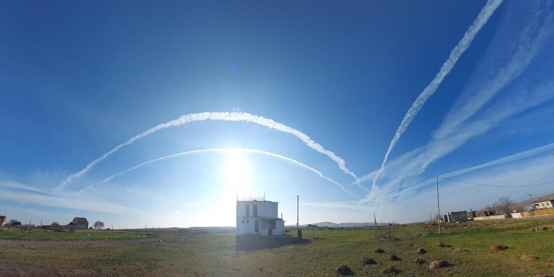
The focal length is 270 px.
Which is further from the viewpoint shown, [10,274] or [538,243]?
[538,243]

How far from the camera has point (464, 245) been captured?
3172cm

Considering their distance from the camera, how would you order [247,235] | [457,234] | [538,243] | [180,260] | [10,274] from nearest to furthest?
1. [10,274]
2. [538,243]
3. [180,260]
4. [457,234]
5. [247,235]

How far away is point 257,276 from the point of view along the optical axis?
26.3 meters

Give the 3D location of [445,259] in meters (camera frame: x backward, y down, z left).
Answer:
(-24.86, 11.07, -15.37)

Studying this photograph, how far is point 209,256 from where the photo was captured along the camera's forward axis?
39.6 metres

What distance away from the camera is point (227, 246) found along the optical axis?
50.8m

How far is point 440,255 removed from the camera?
27297 mm

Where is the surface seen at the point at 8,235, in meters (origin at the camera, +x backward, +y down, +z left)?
(-63.22, 22.42, 62.16)

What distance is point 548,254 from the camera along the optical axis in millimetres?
21062

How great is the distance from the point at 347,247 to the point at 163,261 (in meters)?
26.4

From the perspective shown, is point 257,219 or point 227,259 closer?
point 227,259

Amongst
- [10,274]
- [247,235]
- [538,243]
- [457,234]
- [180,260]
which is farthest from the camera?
[247,235]

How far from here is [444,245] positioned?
1278 inches

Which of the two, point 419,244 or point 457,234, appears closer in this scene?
point 419,244

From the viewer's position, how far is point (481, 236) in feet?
123

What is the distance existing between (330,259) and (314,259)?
91.3 inches

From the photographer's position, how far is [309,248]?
44875mm

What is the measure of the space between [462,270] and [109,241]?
62594mm

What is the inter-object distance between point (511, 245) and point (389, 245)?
15709 mm

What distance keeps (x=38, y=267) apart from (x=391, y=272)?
30628 millimetres

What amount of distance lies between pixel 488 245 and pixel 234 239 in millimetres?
52618

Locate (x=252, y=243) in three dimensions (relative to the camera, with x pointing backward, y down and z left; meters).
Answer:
(-56.12, 21.51, 5.03)
